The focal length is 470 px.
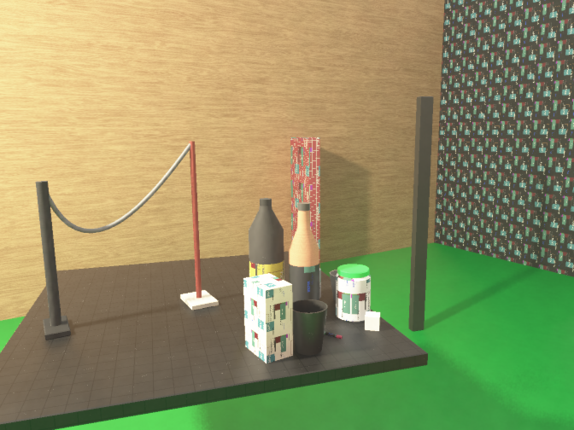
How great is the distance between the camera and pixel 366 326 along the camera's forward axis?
1123mm

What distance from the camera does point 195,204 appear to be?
4.170 feet

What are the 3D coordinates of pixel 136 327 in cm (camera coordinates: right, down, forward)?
(-37.4, 27.9, 116.1)

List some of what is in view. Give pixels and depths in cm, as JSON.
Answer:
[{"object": "jar", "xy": [353, 293], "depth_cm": 115.0}, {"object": "cup", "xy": [308, 325], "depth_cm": 97.9}, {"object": "bottle", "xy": [304, 258], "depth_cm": 113.1}, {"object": "box", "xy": [268, 317], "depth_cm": 95.2}]

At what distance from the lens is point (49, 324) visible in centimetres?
114.6

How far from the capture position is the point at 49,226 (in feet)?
3.612

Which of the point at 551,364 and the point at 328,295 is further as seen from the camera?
the point at 551,364

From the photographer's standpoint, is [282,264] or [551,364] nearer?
[282,264]

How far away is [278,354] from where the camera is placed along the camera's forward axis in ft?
3.206

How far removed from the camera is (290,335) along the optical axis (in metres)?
0.988

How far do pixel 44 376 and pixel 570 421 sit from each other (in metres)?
1.981

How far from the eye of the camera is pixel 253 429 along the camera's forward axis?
188.5cm

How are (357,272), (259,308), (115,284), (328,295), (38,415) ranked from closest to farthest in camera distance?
(38,415)
(259,308)
(357,272)
(328,295)
(115,284)

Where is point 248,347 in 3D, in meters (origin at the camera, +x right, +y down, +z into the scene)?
(-0.086, 0.295, 1.033)

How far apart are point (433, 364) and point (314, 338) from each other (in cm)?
164.2

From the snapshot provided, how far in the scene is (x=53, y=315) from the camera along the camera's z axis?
1.131m

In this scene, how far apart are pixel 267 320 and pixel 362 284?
30.4cm

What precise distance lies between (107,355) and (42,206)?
1.237ft
